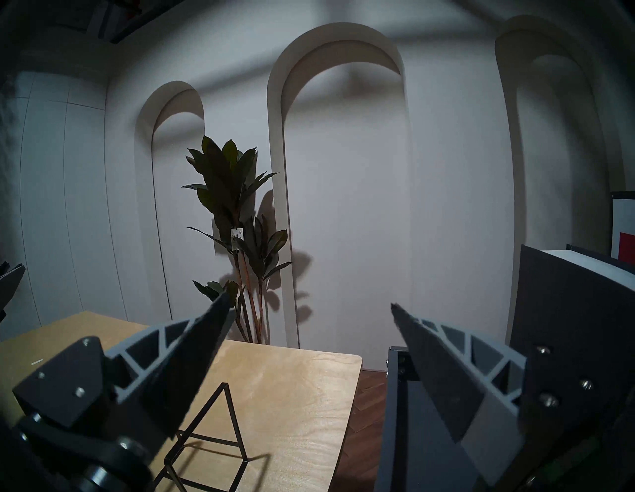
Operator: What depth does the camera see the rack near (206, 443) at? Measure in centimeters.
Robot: Somewhere near 32.0 centimeters.
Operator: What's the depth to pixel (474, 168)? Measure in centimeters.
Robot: It's about 110.7 centimeters away.
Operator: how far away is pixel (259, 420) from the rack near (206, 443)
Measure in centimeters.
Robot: Straight line: 9.1 centimeters.
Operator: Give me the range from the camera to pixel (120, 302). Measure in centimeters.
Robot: Looks like 210.0 centimeters.
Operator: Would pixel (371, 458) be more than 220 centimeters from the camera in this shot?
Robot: no
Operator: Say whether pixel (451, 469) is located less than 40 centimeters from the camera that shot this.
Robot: yes
